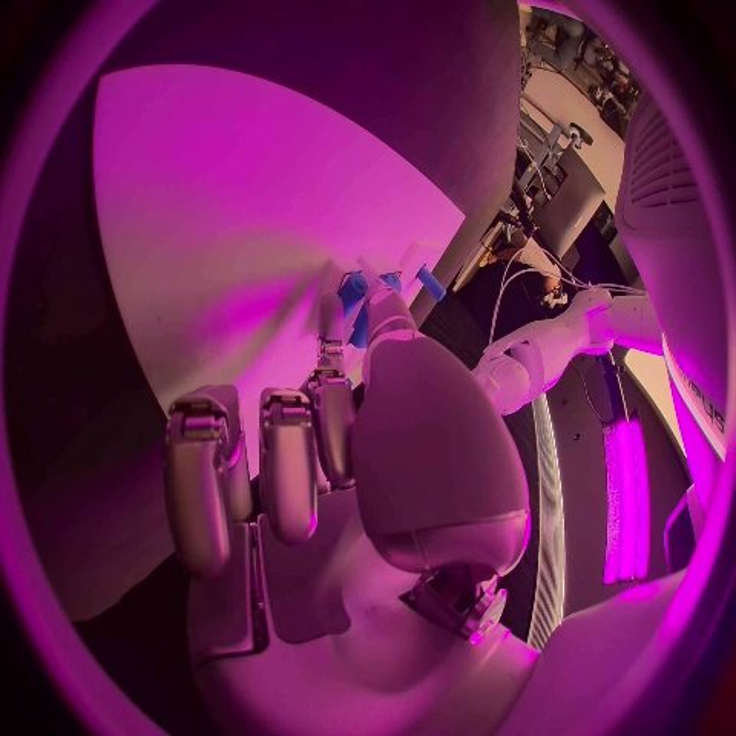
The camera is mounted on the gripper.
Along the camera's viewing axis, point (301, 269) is 10.9cm out.
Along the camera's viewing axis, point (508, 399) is 29.4cm out.
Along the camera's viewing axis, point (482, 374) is 32.3cm out.
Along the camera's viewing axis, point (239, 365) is 11.9cm out.
